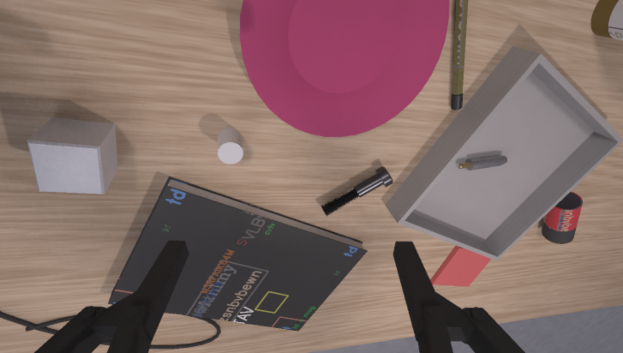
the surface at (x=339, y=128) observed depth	24.7 cm.
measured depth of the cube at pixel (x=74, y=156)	19.0 cm.
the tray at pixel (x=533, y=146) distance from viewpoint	32.5 cm.
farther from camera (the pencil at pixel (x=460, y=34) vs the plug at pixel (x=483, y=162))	The plug.
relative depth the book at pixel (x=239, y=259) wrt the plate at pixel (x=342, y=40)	7.8 cm.
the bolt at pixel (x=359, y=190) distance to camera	28.7 cm.
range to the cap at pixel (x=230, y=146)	22.2 cm.
